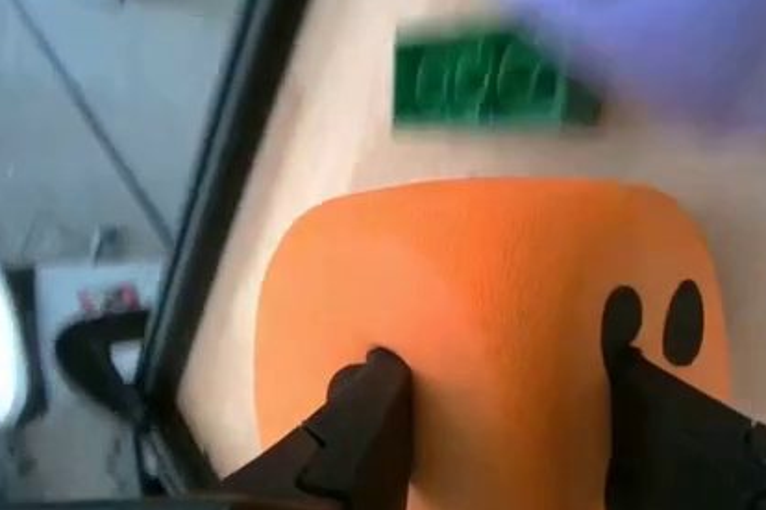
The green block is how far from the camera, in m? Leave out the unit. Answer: 0.208
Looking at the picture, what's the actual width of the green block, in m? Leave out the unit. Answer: 0.031
